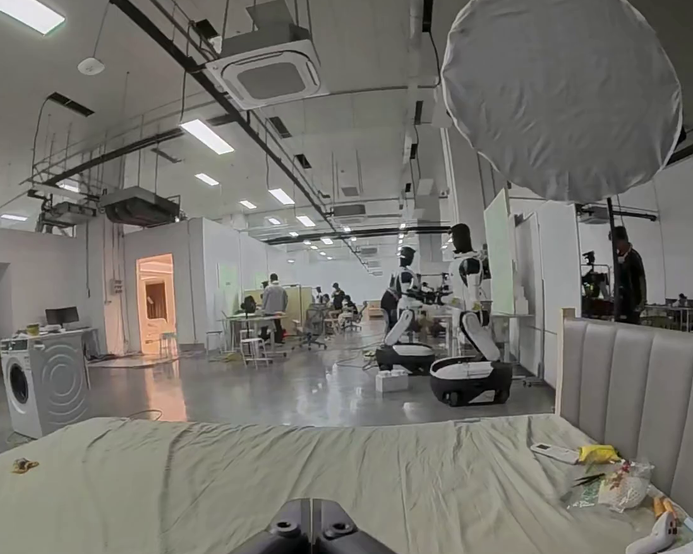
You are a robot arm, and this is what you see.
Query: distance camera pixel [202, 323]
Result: 703.9 cm.
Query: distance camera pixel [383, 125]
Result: 779.3 cm.
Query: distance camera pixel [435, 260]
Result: 754.7 cm.
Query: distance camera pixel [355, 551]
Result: 6.9 cm.
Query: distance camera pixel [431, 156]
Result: 752.9 cm.
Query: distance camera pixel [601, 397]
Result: 82.2 cm.
